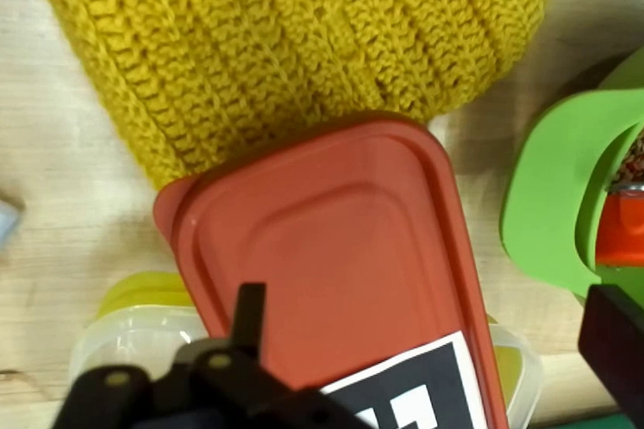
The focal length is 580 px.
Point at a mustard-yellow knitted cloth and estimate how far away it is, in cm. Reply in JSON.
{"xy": [233, 52], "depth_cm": 22.7}
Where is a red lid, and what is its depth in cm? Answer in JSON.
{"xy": [327, 220], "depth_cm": 23.0}
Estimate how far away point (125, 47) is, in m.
0.22
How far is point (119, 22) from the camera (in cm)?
21.6
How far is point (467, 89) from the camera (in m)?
0.28
